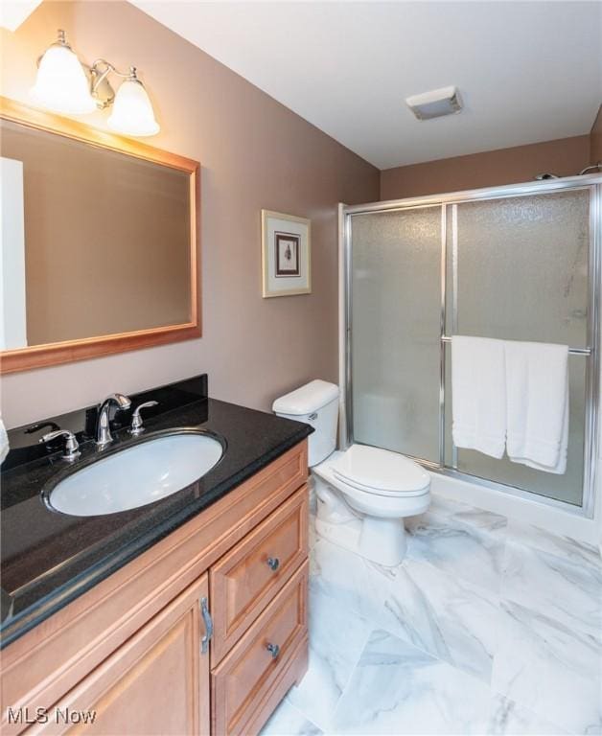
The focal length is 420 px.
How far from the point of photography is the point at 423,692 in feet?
4.52

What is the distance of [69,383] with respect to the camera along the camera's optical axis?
125cm

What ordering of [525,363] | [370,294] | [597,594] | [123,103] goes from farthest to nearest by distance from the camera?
[370,294] → [525,363] → [597,594] → [123,103]

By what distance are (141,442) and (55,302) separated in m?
0.48

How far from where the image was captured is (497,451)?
229 centimetres

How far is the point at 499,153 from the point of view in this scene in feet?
9.29

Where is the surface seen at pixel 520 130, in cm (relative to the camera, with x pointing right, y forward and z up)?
(132, 249, 142)

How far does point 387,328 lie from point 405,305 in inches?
7.5

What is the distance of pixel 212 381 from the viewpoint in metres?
1.78

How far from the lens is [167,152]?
4.82 feet

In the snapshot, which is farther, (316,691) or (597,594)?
(597,594)

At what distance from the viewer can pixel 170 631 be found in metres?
0.86

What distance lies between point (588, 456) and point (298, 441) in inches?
69.2

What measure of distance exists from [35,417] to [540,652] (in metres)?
1.88

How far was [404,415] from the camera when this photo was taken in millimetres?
2781

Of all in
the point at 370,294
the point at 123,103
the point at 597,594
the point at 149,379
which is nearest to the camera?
the point at 123,103

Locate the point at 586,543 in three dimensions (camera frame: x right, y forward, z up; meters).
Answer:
(1.46, 2.13, -0.90)

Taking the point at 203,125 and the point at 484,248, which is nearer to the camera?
the point at 203,125

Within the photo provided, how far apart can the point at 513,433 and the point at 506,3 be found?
1837mm

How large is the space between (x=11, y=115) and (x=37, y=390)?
72cm

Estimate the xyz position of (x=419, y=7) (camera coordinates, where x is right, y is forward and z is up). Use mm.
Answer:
(399, 1398, 1215)

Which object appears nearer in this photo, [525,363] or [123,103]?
[123,103]

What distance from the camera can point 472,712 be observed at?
1.31 metres
